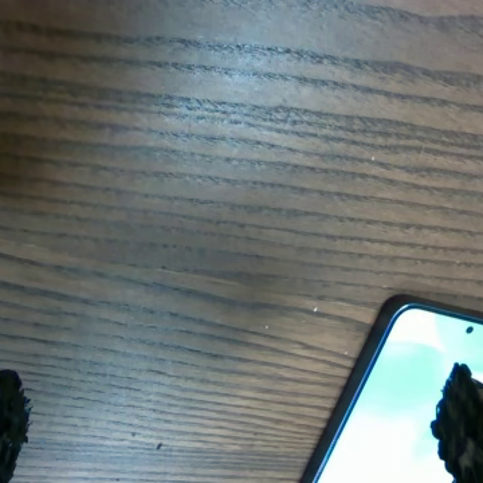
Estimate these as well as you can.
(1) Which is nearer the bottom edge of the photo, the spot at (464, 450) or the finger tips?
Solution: The spot at (464, 450) is closer to the bottom edge than the finger tips.
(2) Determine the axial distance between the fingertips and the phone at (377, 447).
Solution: The phone at (377, 447): 59 mm.
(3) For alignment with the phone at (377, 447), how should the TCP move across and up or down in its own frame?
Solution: Shift 61 mm right and 90 mm down.
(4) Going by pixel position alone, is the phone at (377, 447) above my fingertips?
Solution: No.
